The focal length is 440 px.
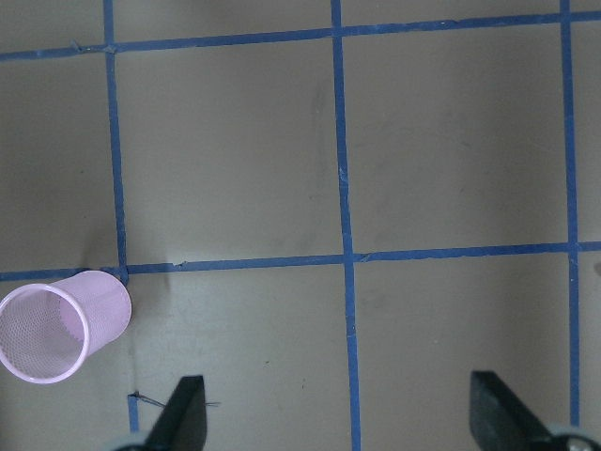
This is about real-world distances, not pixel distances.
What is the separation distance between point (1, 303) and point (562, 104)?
1.904 feet

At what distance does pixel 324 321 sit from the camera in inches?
18.84

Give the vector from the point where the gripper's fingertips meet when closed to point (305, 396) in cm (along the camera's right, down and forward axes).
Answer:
(-0.8, 13.1, 32.4)

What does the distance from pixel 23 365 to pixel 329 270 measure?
30.7 cm

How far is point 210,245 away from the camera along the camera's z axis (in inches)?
18.81

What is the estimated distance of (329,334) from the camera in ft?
1.572

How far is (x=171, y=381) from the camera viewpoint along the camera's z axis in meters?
0.488

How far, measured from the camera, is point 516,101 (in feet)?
1.507

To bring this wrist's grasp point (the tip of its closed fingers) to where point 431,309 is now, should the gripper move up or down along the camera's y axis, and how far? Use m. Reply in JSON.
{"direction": "down", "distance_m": 0.034}

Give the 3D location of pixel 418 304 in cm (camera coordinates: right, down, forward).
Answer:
(12.6, 8.6, 47.4)

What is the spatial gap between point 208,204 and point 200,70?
143 mm

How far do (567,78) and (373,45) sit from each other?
0.678ft

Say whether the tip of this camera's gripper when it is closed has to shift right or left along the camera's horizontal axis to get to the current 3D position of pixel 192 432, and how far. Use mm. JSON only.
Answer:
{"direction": "left", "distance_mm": 44}

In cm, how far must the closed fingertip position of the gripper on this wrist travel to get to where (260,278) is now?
32.3

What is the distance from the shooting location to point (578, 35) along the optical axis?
454 millimetres

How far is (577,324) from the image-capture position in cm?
47.0

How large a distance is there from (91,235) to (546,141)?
500 mm

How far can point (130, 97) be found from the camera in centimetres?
47.2

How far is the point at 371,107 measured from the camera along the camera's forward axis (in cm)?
46.5

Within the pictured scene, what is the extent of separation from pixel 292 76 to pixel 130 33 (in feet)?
0.593

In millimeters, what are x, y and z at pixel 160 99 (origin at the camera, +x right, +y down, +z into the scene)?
(-153, -136, 471)

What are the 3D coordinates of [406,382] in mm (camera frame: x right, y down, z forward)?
(114, 173, 479)
